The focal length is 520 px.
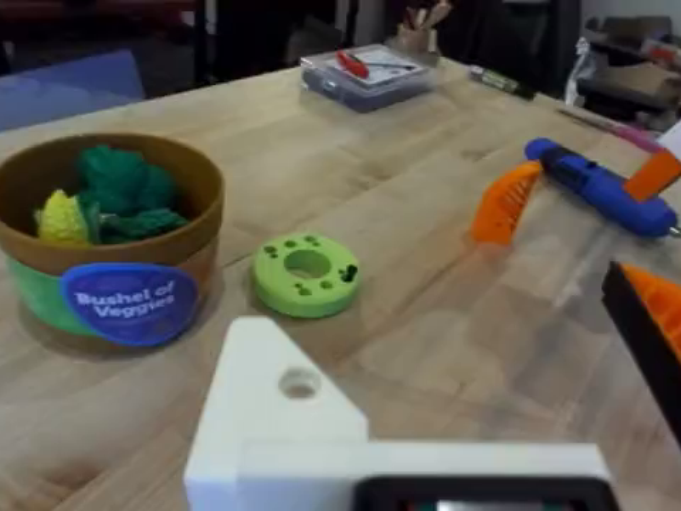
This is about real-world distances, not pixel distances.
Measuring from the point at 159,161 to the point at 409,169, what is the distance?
1.061 ft

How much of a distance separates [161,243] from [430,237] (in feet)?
0.957

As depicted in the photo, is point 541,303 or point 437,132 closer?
point 541,303

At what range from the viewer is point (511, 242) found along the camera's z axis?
1.727ft

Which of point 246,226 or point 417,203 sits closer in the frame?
point 246,226

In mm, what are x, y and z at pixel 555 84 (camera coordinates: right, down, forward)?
(695, -552, 1642)

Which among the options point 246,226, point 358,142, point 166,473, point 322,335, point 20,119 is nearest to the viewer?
point 166,473

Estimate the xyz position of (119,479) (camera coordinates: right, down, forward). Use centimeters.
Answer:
(-11.6, 11.8, 27.7)

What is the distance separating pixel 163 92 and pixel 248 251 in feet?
8.845

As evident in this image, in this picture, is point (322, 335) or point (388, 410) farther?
point (322, 335)

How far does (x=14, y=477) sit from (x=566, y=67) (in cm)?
177.5

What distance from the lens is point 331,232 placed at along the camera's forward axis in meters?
0.493

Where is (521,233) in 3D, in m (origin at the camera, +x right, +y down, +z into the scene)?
(0.193, -0.023, 0.543)

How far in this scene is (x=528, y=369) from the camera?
385 millimetres

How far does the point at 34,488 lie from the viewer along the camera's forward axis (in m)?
0.268

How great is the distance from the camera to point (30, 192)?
347 millimetres

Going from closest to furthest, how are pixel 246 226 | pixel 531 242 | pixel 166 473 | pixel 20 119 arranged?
pixel 166 473
pixel 246 226
pixel 531 242
pixel 20 119

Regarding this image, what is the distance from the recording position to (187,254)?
1.017 feet

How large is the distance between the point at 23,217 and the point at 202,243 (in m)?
0.119

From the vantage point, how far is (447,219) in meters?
0.544

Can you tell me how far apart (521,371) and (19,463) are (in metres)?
0.323

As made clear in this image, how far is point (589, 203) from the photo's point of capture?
620 millimetres

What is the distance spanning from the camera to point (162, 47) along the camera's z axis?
342.7 centimetres
